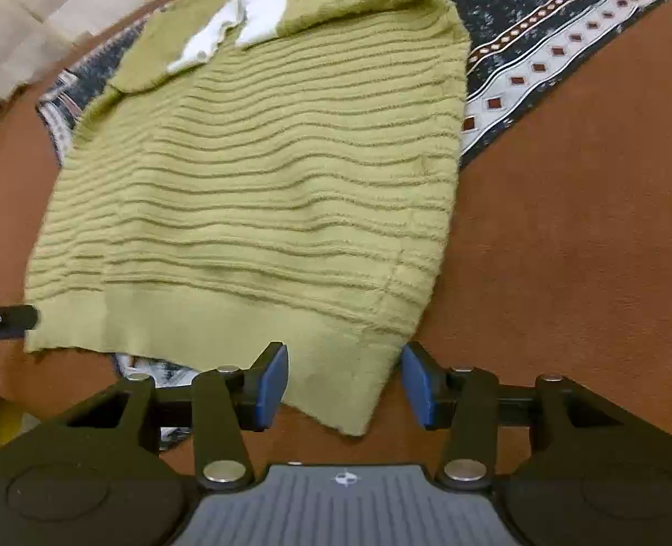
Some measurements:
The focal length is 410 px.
how far away is the spot at pixel [274, 135] from the camera in this shot

21.8 centimeters

Compute the depth of the spot at pixel [363, 328] in camera coordinates.

16.0 centimeters

How far are the spot at pixel [369, 276] and the spot at pixel [176, 236] from each other?

11.3 centimeters

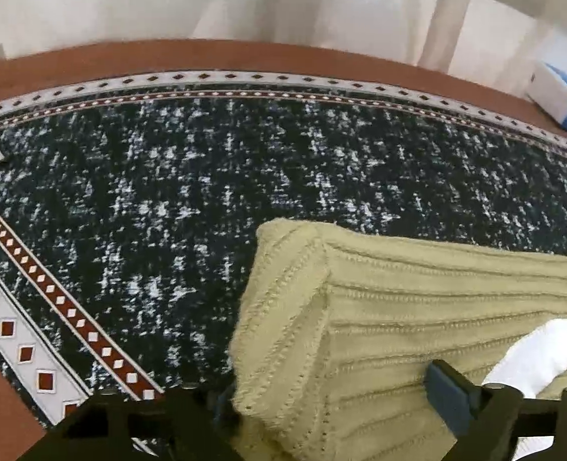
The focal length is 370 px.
how far away is the spot at pixel [434, 115] from the camera in this shot

31.0 centimeters

Compute the depth of the spot at pixel [242, 182] in camera coordinates.

22.7 centimeters

How far are the spot at pixel [519, 143] and the spot at pixel [503, 190] from each other?

9.7 centimeters

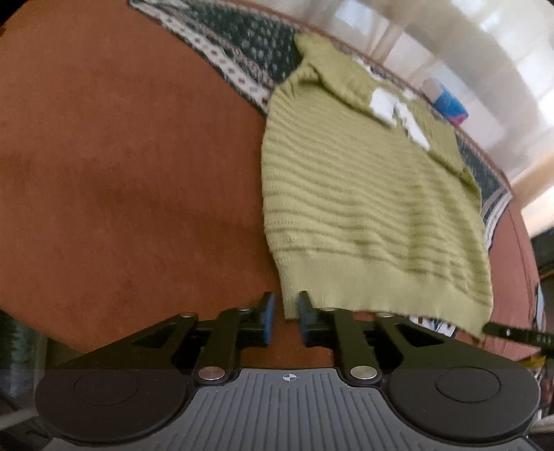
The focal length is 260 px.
how far away is the spot at pixel [69, 195] from the camera in this shot

12.6 centimeters

Compute the depth of the spot at pixel [96, 284] in camera coordinates.

11.9 centimeters

How far are the spot at pixel [427, 156] and the spot at pixel [96, 284] from each other?

41.6 centimeters

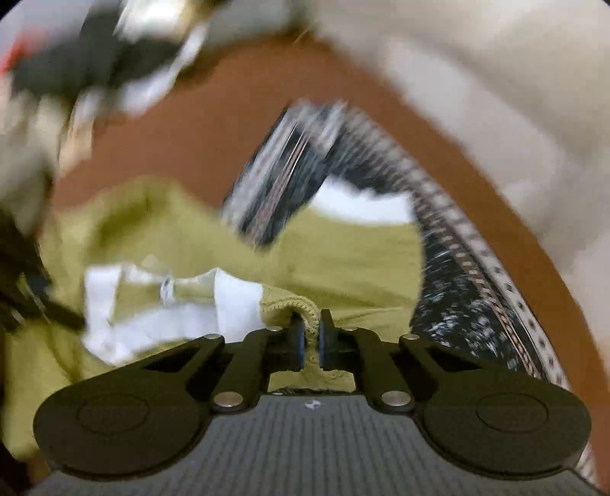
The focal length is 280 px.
how far away is the spot at pixel [479, 325] from the camera in this shot

22.0 centimeters

Compute the depth of the spot at pixel [145, 120] in camera coordinates.

40.4 centimeters

How far are the spot at pixel [479, 325] and the spot at pixel [295, 253] from each other?

17.9 centimeters

